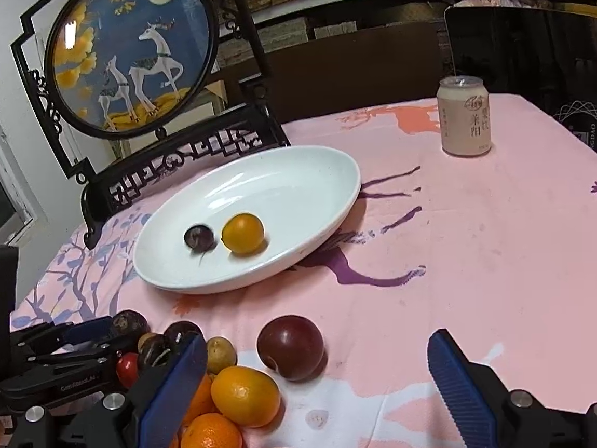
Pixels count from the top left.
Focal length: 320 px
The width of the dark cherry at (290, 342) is 4.0 centimetres.
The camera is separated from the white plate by 36.4 centimetres.
